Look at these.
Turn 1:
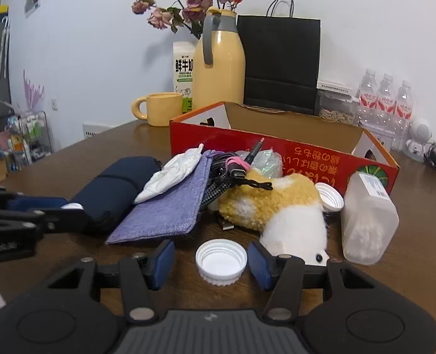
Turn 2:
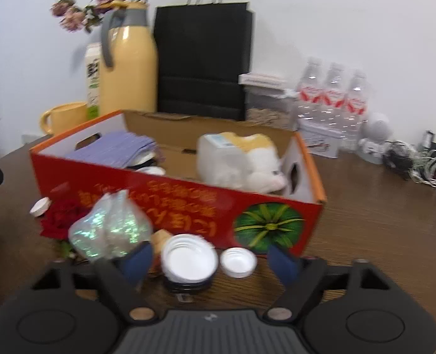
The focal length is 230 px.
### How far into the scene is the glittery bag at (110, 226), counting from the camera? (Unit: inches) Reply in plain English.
I'd estimate 6.0 in.

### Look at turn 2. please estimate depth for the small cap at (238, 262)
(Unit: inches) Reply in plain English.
I'd estimate 7.6 in.

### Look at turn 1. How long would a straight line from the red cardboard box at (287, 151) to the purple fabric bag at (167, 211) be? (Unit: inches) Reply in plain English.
Roughly 6.5 in.

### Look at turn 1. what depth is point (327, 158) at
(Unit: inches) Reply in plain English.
10.5 in from the camera.

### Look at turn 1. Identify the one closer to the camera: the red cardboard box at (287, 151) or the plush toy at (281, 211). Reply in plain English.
The plush toy is nearer.

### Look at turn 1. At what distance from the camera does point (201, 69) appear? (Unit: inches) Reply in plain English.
21.1 in from the camera.

